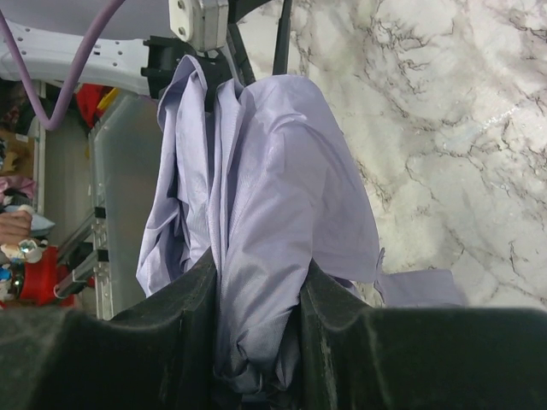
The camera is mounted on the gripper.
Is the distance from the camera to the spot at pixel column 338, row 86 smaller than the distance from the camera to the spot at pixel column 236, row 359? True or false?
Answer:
false
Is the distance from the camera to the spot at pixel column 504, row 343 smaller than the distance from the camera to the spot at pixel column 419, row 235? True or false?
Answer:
true
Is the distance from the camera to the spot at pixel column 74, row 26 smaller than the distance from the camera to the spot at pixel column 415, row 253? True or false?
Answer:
false
